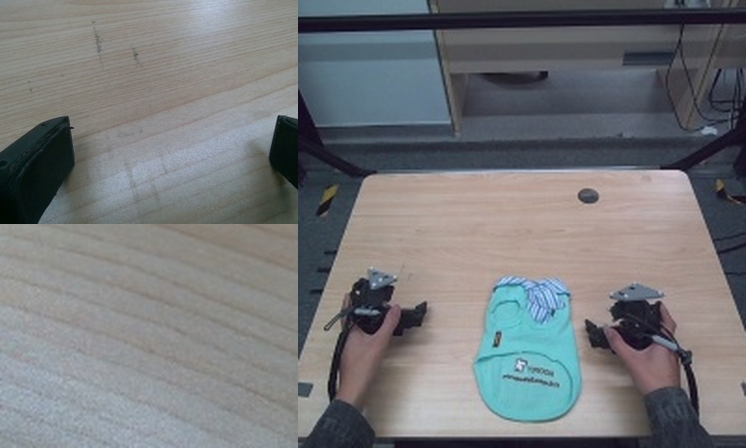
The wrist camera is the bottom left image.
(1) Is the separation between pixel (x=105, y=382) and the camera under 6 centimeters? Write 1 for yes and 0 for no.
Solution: 0
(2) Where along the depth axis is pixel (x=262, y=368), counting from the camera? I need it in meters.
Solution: 0.10
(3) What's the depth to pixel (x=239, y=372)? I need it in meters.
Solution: 0.10
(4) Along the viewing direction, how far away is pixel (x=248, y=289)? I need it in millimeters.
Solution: 109
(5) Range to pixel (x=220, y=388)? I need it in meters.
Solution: 0.10
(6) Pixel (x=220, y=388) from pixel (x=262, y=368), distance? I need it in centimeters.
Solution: 1
